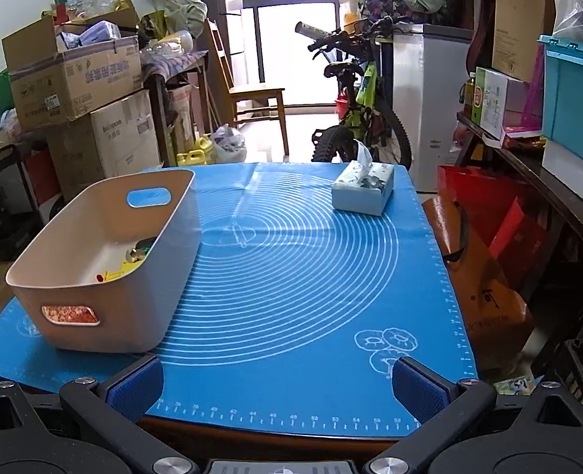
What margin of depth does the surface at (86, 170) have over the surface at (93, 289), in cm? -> It's 84.5 cm farther away.
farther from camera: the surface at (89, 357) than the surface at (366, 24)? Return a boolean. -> False
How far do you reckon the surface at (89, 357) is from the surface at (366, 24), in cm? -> About 173.5 cm, straight-line.
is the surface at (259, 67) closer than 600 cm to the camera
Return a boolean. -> True
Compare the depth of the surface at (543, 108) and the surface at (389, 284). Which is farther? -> The surface at (543, 108), it's more distant.
